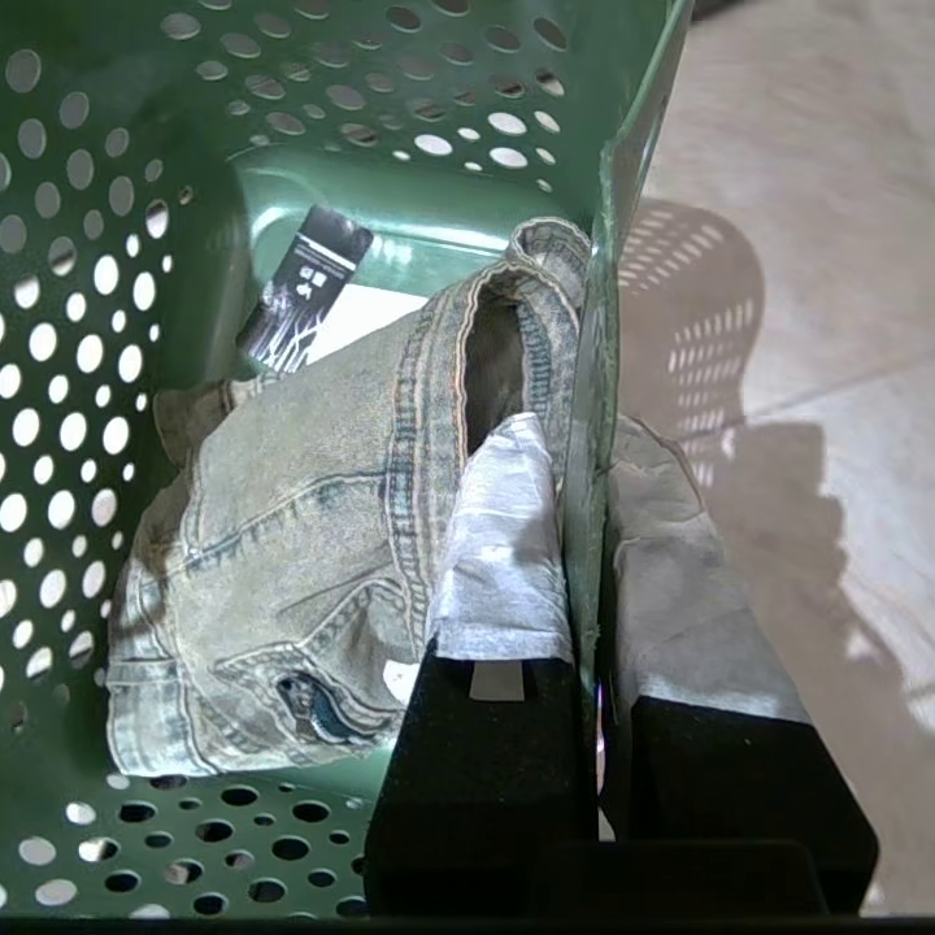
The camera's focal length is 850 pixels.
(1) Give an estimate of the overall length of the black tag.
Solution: Probably 78 mm.
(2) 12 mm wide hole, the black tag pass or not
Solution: No.
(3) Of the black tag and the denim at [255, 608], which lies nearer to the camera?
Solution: The closer one is the denim.
